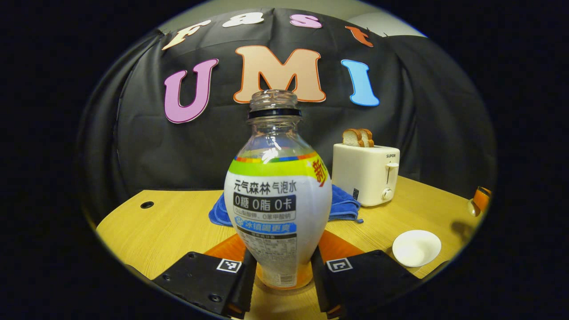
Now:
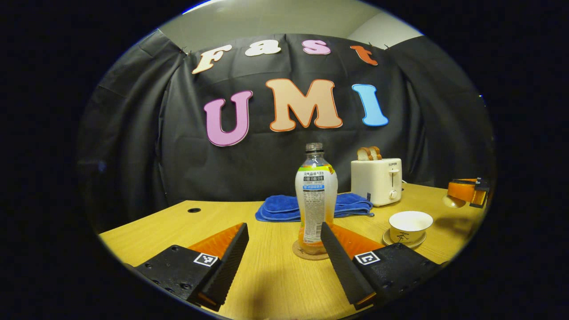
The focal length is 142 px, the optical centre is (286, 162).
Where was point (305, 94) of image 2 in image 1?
[282, 62]
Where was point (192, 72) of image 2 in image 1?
[162, 48]
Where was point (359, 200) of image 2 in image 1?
[345, 199]
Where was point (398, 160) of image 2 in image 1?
[397, 151]
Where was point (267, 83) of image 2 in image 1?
[238, 50]
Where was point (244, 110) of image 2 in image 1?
[206, 80]
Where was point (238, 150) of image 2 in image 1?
[196, 127]
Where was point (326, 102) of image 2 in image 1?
[309, 73]
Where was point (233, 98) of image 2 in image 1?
[195, 67]
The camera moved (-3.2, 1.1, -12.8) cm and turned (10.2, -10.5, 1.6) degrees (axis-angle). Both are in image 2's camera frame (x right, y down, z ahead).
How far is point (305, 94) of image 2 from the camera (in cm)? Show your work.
Same point in image 1: (282, 62)
Lens distortion: too large to triangulate
Depth by eye: about 68.3 cm
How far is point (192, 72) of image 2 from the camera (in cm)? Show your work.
Same point in image 1: (162, 48)
Lens distortion: too large to triangulate
Depth by eye: about 68.8 cm
